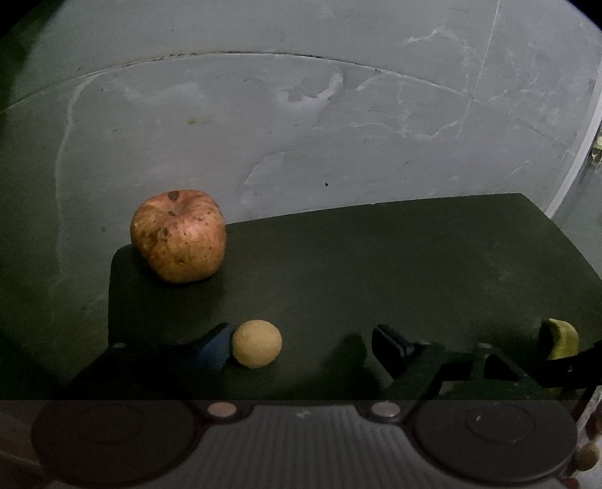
Check whether the width of the small round yellow fruit seen at (257, 343) is under 0.54 inches.
Answer:
No
Which of these two is further from the camera: the small round yellow fruit seen at (257, 343), the dark mat seen at (376, 271)? Answer in a sentence.
Answer:
The more distant is the dark mat.
Report the depth value at the red speckled apple seen at (179, 236). Tell me briefly.
Answer:
Around 5.2 inches.
